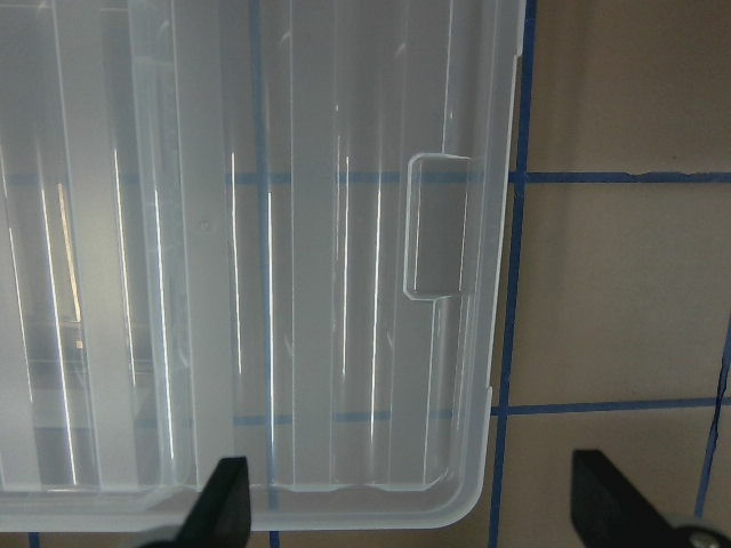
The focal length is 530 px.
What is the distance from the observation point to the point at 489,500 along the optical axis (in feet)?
1.89

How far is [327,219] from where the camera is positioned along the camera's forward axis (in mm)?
480

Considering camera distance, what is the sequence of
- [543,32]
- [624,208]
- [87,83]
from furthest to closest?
[624,208] > [543,32] > [87,83]

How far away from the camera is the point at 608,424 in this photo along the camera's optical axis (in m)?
0.57

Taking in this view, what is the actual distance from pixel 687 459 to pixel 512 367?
0.786ft

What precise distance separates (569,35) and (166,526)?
51.6 cm

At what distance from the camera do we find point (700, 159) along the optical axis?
50.7 centimetres

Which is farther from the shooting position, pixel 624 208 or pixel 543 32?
pixel 624 208

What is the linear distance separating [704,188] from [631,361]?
0.608 ft

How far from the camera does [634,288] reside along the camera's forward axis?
0.53 metres

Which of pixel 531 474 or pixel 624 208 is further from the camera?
pixel 531 474

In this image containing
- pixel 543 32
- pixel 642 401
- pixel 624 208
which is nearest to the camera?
pixel 543 32

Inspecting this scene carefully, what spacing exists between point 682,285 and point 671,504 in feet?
0.85

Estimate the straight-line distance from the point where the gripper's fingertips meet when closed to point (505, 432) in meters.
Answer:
0.43

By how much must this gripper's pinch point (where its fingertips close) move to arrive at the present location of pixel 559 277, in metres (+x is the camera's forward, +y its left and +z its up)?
(0.362, -0.176, 0.054)

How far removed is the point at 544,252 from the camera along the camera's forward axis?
0.52 meters

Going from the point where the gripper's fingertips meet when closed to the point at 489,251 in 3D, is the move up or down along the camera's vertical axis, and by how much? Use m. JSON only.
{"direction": "up", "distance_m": 0.071}

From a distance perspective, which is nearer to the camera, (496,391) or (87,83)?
(87,83)

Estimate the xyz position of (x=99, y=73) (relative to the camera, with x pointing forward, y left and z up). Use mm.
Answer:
(410, 207, 155)

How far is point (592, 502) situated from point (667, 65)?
0.48 m

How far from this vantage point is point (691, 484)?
0.59 m

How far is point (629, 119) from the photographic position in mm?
492

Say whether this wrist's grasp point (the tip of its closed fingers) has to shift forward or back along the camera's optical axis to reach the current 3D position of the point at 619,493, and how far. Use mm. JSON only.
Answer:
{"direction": "back", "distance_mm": 40}

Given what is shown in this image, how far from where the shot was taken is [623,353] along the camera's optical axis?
1.799 ft

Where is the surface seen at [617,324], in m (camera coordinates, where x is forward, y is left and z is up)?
(0.540, -0.254, -0.052)

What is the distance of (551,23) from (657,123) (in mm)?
139

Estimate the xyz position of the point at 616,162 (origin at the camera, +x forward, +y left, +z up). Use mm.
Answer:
(500, -234, 105)
